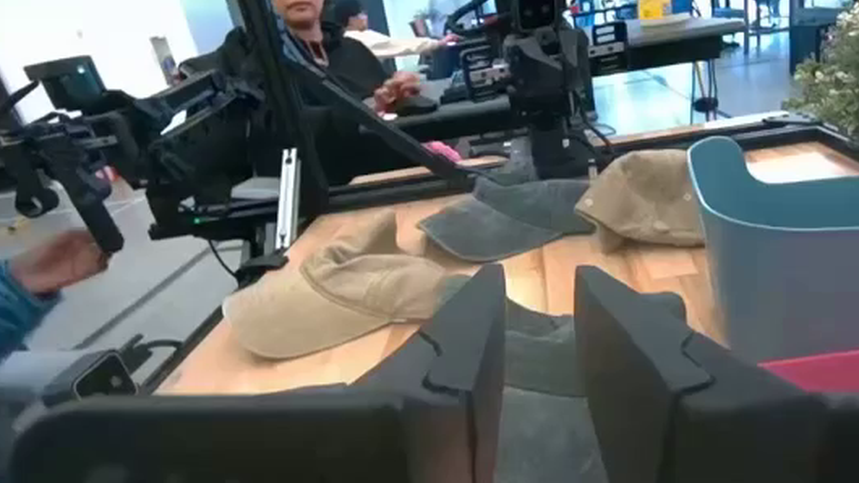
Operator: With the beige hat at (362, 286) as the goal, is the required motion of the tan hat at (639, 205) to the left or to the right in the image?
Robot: left
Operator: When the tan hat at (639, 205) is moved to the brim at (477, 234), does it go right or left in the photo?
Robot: left
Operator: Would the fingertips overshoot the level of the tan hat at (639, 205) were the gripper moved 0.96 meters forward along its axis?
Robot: yep
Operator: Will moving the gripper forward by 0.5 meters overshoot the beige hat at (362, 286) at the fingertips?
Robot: yep
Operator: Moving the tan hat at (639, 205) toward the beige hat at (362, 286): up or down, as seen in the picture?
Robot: down
